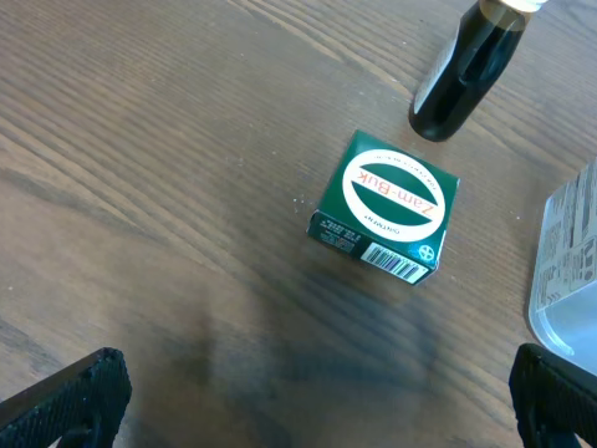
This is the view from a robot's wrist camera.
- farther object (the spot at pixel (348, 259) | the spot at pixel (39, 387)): the spot at pixel (348, 259)
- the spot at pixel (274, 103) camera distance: 25.4 cm
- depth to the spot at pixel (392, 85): 28.6 cm
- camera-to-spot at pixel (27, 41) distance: 23.8 cm
